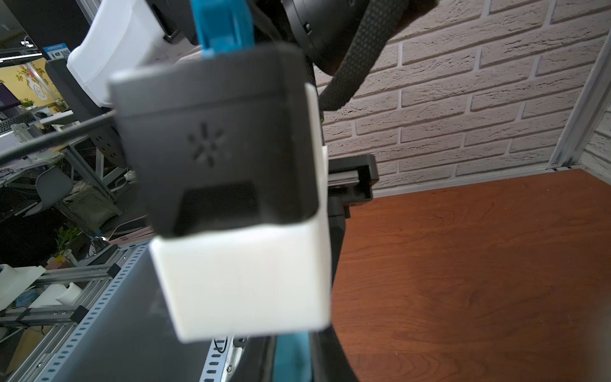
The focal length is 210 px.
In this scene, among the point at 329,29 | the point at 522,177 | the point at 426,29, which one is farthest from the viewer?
the point at 522,177

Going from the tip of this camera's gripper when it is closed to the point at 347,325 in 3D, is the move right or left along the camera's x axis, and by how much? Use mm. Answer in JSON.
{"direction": "right", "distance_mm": 92}

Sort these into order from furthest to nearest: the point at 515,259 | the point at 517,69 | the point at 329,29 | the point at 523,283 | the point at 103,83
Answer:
the point at 517,69, the point at 515,259, the point at 523,283, the point at 103,83, the point at 329,29

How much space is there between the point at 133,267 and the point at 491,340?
2.726 feet

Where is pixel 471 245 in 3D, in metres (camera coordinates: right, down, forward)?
(0.357, 0.110, 0.431)

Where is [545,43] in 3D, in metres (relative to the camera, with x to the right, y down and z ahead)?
(0.520, -0.278, 0.443)

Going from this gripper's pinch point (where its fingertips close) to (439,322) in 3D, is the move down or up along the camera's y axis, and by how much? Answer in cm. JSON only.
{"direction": "down", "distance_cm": 15.4}

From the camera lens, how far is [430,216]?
50.7cm

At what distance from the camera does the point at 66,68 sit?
0.707 feet

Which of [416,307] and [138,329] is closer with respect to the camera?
[416,307]

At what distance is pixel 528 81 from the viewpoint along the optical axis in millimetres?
484

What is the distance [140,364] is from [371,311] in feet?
1.49

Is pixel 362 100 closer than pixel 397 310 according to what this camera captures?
No

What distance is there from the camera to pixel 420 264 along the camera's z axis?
1.406ft

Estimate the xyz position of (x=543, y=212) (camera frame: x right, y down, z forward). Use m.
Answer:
(0.520, 0.049, 0.448)

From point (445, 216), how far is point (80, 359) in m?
0.86

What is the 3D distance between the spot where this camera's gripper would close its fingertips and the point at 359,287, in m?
0.38

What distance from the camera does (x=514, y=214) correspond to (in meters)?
0.46

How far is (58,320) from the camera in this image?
531 millimetres

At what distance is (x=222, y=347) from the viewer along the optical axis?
1.320ft

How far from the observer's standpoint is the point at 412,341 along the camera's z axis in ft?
1.11

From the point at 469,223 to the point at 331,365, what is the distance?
0.56 m

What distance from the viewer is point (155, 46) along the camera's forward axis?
166 mm

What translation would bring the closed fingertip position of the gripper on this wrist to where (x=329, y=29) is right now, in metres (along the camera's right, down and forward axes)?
(0.016, -0.120, 0.005)

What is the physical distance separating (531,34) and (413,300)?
0.55m

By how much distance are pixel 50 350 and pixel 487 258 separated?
951 mm

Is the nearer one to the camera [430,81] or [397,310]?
[397,310]
